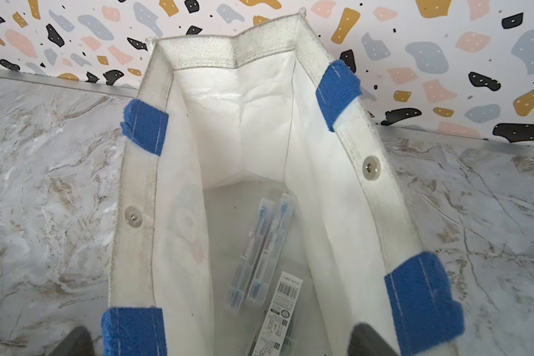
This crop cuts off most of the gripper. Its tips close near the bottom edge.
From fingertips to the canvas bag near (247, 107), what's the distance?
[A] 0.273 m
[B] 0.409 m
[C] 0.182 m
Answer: A
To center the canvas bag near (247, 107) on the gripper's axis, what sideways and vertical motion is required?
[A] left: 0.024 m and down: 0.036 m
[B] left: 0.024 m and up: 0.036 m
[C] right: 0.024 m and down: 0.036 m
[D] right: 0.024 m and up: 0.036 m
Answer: C
